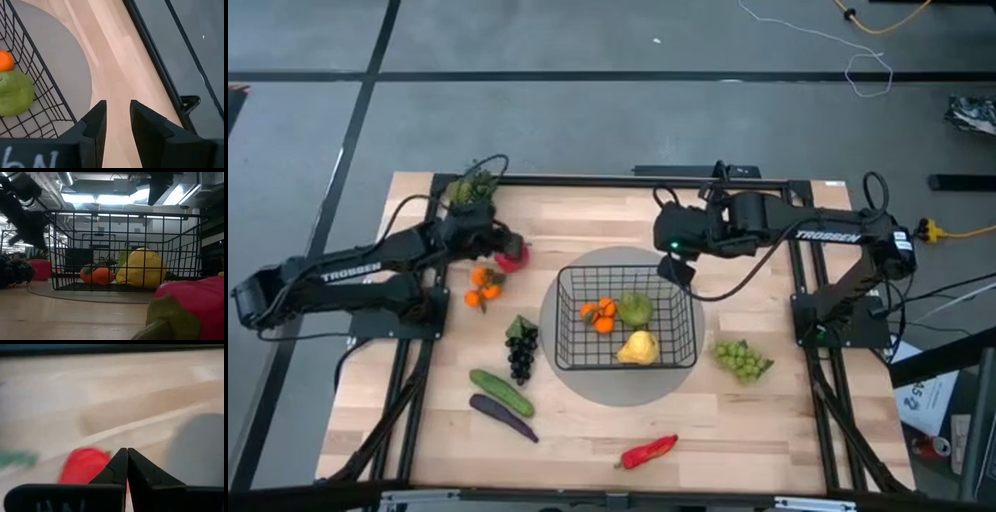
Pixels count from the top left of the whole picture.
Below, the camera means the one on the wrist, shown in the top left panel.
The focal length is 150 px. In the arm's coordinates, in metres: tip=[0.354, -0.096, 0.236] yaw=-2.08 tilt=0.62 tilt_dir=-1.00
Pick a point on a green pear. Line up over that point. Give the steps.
Green pear: at (10, 92)
Where the gripper would land: (70, 109)
Offset right in the picture: about -0.105 m
Offset up in the picture: about 0.026 m
Picture right, in the arm's axes = (cos(yaw), sin(yaw)) = (cos(-2.08), sin(-2.08)) = (-0.487, -0.873)
Picture up, in the arm's axes = (-sin(yaw), cos(yaw)) = (0.873, -0.487)
Move = offset right * picture right + offset up * picture up = -0.105 * (-0.487, -0.873) + 0.026 * (0.873, -0.487) = (0.074, 0.079) m
New position = tip + move = (0.354, -0.096) + (0.074, 0.079) = (0.428, -0.017) m
Length of the move = sqrt(0.074^2 + 0.079^2) = 0.108 m
Lined up before moving (within 0.02 m)? 0.108 >= 0.02, so no
